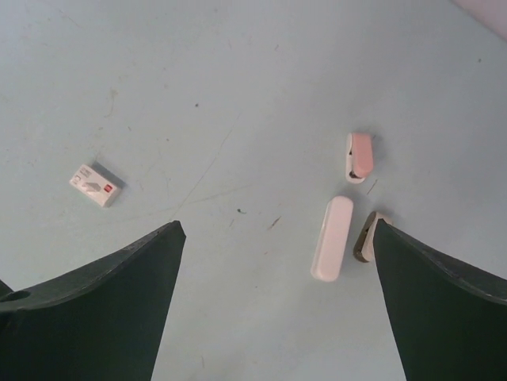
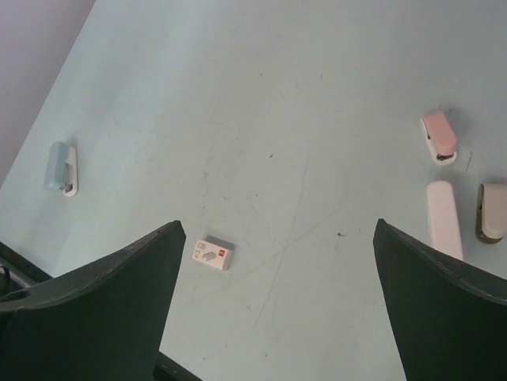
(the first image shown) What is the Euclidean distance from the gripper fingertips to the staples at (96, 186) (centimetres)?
Close to 36 centimeters.
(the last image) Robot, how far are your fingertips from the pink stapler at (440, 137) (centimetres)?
It measures 32 centimeters.
